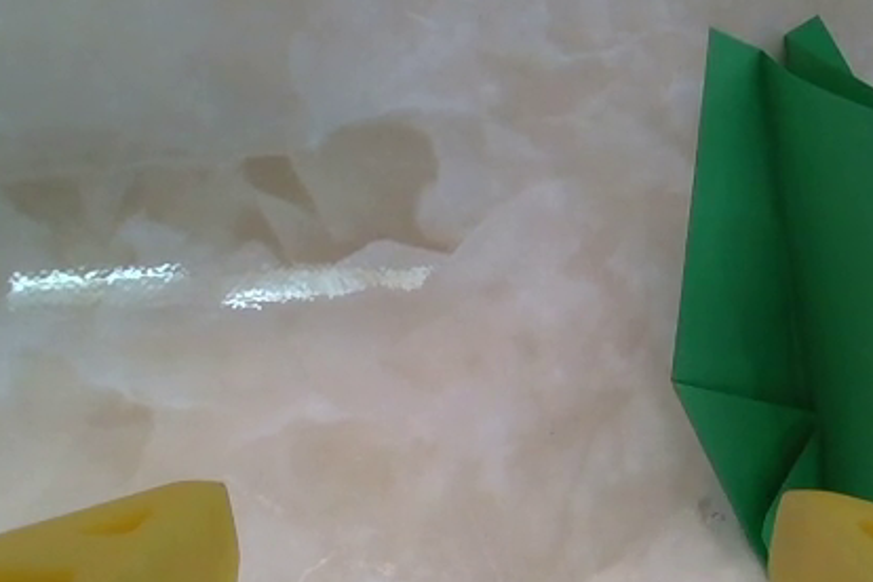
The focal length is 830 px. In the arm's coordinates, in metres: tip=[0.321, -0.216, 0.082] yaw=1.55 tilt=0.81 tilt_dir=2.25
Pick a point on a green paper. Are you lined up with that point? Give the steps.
Green paper: pixel (829, 327)
Where the gripper would land if lowered vertically: (259, 424)
Gap right in the image ≈ 0.155 m
Gap up in the image ≈ 0.011 m
Image right, in the arm's axes = (cos(yaw), sin(yaw)) = (cos(1.55), sin(1.55)) = (0.021, 1.000)
Image up, in the arm's axes = (-sin(yaw), cos(yaw)) = (-1.000, 0.021)
Move = gap right × image right + gap up × image up = 0.155 × (0.021, 1.000) + 0.011 × (-1.000, 0.021) = (-0.008, 0.155) m
Goal = tip + move = (0.321, -0.216) + (-0.008, 0.155) = (0.313, -0.061) m
Length of the move = √((-0.008)² + 0.155²) = 0.155 m
Lined up (within 0.02 m)? 0.155 ≥ 0.02, so no
